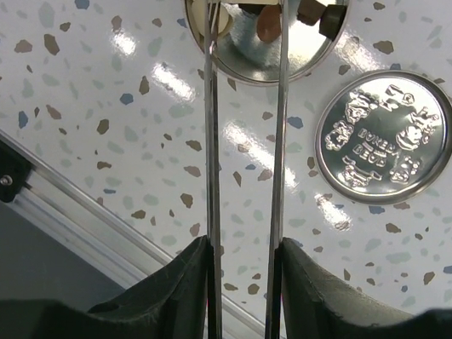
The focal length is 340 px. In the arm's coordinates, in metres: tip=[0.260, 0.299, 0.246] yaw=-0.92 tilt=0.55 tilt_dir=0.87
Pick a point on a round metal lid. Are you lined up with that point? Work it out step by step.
Round metal lid: pixel (387, 131)
Where the gripper would land: (274, 147)
Gap right in the picture: about 0.116 m
Gap up in the picture: about 0.021 m
Picture right, in the arm's axes = (cos(yaw), sin(yaw)) = (cos(-0.92), sin(-0.92)) = (0.606, -0.796)
Picture up, in the arm's axes = (-sin(yaw), cos(yaw)) = (0.796, 0.606)
Move = gap right * picture right + gap up * picture up = 0.116 * (0.606, -0.796) + 0.021 * (0.796, 0.606) = (0.087, -0.080) m
New position = tip + move = (0.260, 0.299) + (0.087, -0.080) = (0.347, 0.219) m
Length of the move = sqrt(0.087^2 + (-0.080)^2) = 0.118 m
Lined up (within 0.02 m)? 0.118 >= 0.02, so no
